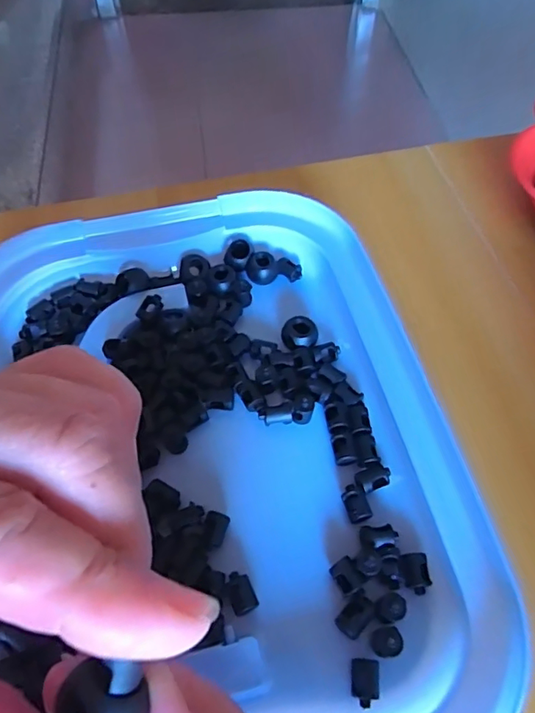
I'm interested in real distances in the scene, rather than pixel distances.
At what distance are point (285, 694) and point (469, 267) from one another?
9.34 inches

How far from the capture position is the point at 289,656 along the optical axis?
7.71 inches

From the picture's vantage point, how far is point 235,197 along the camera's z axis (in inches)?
11.31

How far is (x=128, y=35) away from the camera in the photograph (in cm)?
147.5

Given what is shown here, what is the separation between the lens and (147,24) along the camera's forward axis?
57.74 inches

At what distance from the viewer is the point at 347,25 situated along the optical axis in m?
1.502

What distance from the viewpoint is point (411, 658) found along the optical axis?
193mm

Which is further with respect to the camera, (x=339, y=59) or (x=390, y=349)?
(x=339, y=59)

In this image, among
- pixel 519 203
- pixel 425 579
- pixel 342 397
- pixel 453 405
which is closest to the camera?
pixel 425 579

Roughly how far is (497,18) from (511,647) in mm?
1647

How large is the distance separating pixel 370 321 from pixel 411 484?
8.0 cm

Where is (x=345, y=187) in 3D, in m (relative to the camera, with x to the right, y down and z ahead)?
(0.051, -0.111, 0.347)

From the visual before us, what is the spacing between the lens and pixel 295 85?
1571 millimetres

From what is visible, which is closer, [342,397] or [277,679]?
[277,679]

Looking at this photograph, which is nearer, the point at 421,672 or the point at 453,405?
the point at 421,672

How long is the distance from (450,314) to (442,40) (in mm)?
1490

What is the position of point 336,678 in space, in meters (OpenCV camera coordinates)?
(0.025, 0.116, 0.191)

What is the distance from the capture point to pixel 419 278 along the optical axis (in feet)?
1.031

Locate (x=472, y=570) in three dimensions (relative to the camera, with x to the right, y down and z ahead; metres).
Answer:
(0.074, 0.077, 0.190)

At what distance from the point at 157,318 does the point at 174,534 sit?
104 millimetres

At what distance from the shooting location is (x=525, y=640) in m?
0.171

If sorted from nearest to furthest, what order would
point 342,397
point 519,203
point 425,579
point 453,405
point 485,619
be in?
point 485,619
point 425,579
point 342,397
point 453,405
point 519,203

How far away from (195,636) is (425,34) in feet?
5.728
